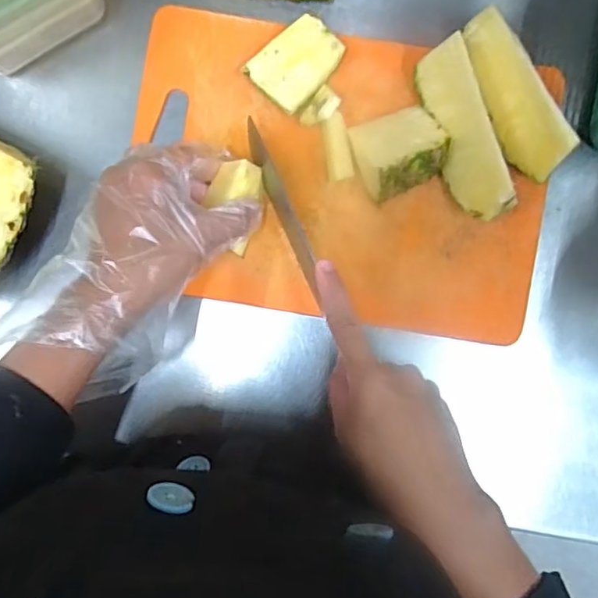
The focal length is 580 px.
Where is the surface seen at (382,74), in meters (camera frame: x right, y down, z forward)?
(0.060, -0.159, 0.414)

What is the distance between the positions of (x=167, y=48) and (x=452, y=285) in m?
0.26

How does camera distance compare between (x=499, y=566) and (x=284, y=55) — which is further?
(x=284, y=55)

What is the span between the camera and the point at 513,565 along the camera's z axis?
29.5 centimetres

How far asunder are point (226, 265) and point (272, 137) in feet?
0.32

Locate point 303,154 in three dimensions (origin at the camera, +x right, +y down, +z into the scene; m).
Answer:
(0.003, -0.103, 0.418)

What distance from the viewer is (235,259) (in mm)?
414

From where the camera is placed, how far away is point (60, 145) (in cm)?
42.2

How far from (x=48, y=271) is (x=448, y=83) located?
0.887ft

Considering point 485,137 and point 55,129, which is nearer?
point 485,137

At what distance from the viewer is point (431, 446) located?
0.31 metres

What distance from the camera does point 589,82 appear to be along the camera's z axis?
41.2 cm

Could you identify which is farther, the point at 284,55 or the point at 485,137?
the point at 284,55

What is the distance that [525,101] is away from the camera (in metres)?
0.37

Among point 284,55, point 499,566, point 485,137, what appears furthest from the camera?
point 284,55

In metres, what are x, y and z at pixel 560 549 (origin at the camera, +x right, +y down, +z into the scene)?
(0.554, 0.529, 1.220)

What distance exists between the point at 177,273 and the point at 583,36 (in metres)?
0.33

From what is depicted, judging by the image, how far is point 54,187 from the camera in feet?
1.39

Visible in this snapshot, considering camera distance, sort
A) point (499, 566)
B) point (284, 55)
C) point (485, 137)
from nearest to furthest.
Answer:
point (499, 566) → point (485, 137) → point (284, 55)

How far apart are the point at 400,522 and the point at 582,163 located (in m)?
0.29

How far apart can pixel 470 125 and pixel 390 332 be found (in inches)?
5.87

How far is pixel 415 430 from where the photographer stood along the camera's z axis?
1.028 ft

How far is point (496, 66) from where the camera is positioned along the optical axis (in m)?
0.38
